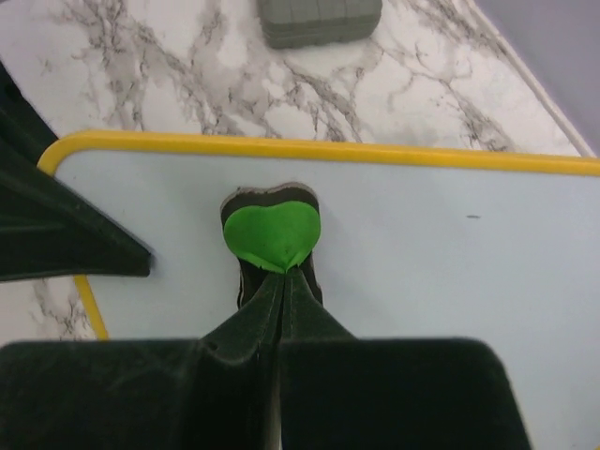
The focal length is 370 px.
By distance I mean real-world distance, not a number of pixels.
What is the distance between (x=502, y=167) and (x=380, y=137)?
24.2 centimetres

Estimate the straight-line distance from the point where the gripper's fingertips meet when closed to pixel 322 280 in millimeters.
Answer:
26

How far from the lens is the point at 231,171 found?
13.7 cm

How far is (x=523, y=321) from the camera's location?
0.650ft

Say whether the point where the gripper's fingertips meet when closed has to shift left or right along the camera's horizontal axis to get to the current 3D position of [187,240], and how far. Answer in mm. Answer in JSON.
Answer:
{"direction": "left", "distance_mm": 42}

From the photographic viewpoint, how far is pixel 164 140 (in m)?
0.130

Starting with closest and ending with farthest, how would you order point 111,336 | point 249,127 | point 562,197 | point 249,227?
point 249,227 → point 562,197 → point 111,336 → point 249,127

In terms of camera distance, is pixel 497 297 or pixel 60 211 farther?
pixel 497 297

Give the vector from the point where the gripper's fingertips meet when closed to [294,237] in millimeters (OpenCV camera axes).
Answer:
(3, -16, -17)

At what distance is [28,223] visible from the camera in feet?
0.454

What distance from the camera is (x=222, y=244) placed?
0.156m

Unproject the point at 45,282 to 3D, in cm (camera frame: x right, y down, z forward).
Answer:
(-23.0, 5.0, 32.6)

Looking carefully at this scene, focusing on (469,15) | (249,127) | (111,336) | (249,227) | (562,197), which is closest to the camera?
(249,227)

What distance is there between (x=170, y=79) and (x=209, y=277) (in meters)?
0.283

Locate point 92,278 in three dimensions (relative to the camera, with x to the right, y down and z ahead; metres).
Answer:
(-0.094, 0.023, 0.163)

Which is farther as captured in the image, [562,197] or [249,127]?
[249,127]

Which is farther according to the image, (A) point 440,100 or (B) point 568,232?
(A) point 440,100

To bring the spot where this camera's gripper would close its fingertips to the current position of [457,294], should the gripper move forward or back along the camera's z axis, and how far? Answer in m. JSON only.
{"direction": "forward", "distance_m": 0.034}

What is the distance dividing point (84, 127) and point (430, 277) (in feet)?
1.143

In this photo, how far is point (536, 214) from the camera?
0.157 metres

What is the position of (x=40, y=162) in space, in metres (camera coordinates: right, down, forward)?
(-0.097, -0.024, 0.135)

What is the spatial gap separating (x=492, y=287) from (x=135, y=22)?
41.2 centimetres

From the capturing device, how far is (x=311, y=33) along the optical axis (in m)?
0.362

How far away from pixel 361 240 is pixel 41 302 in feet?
1.021

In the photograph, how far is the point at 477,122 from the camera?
388mm

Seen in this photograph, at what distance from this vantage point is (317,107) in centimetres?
37.7

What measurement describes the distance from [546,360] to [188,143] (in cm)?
23.7
